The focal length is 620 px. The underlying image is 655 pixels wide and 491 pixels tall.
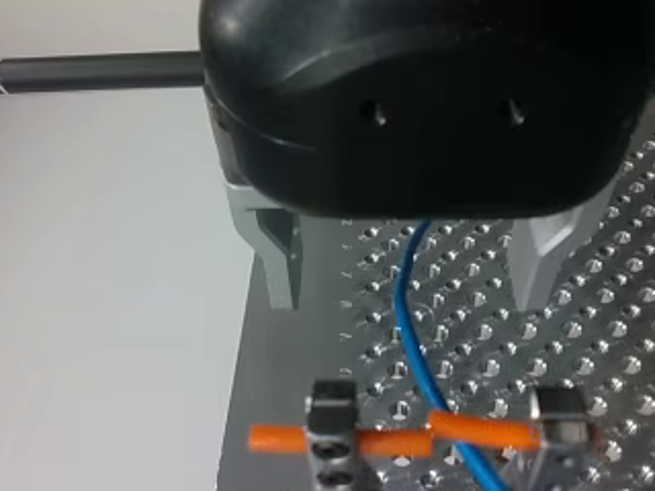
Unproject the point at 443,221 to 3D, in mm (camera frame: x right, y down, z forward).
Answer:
(63, -13, 335)

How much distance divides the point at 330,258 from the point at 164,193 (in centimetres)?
12.9

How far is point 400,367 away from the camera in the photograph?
0.273 metres

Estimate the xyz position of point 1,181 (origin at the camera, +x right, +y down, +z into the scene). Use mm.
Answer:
(-214, -42, 425)

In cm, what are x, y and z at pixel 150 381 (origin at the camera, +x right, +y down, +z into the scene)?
(-7.9, 6.1, 28.1)

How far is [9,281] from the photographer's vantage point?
1.118 feet

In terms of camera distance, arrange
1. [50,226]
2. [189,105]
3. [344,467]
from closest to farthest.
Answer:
[344,467] → [50,226] → [189,105]

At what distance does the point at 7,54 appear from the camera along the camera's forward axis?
1.742m

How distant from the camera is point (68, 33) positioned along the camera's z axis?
1.691m

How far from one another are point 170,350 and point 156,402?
28 millimetres

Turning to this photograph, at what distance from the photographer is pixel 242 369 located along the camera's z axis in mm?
277

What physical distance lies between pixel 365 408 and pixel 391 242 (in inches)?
4.01

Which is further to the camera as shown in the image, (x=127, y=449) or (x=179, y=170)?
(x=179, y=170)

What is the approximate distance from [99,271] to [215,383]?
0.107 m

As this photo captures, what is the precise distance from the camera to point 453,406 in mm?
254

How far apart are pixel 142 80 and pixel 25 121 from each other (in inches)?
4.13

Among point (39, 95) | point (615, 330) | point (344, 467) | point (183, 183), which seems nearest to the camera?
point (344, 467)

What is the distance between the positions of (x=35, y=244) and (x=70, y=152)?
10.4cm

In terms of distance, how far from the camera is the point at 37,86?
1.835ft

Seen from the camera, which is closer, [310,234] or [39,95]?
[310,234]

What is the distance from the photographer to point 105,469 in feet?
0.827

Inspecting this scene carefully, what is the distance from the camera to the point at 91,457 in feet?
0.842

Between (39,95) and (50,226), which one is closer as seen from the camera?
(50,226)
